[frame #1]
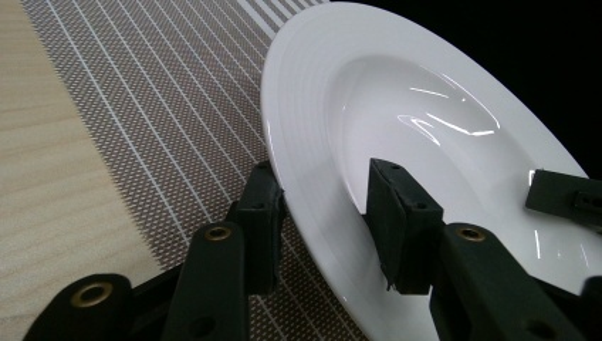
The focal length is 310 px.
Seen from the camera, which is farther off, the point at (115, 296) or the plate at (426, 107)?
The plate at (426, 107).
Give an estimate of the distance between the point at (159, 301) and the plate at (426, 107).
Approx. 7.4 inches.
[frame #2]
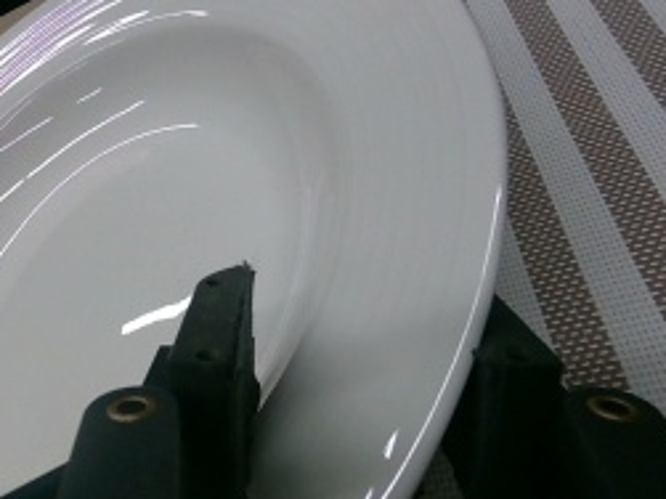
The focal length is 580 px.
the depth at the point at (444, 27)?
Approx. 4.0 inches.
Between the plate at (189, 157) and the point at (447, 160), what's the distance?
Approx. 4.2 inches.
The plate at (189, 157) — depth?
Approx. 6.9 inches.
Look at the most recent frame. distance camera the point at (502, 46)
Approx. 8.0 inches.
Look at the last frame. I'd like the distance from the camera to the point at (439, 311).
Approx. 3.1 inches.
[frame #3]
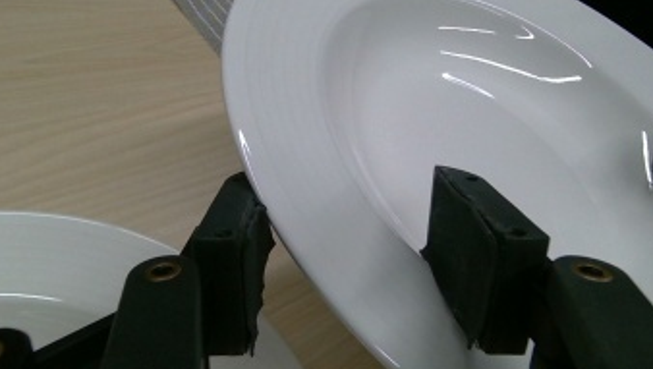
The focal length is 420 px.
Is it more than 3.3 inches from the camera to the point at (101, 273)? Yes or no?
Yes.
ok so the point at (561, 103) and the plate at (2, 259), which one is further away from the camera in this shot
The point at (561, 103).
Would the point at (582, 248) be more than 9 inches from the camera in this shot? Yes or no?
No.
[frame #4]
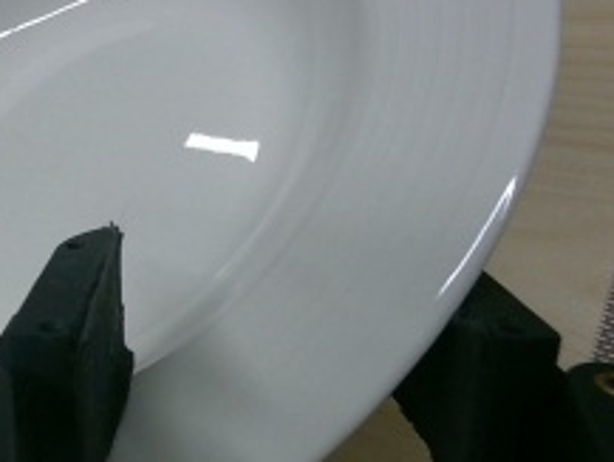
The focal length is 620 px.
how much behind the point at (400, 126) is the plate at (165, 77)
Approx. 3.0 inches.
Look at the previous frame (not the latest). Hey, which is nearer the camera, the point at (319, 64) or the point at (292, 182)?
The point at (292, 182).
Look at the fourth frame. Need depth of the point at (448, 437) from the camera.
Approx. 3.1 inches.
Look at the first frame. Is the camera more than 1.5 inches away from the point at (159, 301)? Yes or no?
Yes.
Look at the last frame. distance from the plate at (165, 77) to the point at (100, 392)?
Approx. 4.6 inches.
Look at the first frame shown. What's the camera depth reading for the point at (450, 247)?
Approx. 2.6 inches.
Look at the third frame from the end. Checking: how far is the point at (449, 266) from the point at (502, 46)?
Approx. 5.8 inches.
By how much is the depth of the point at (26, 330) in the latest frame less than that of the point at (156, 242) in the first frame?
2.0 inches.
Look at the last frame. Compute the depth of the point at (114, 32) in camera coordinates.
Approx. 7.2 inches.
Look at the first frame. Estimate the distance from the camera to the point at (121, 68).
Approx. 6.4 inches.
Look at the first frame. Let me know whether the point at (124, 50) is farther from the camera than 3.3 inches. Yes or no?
Yes.
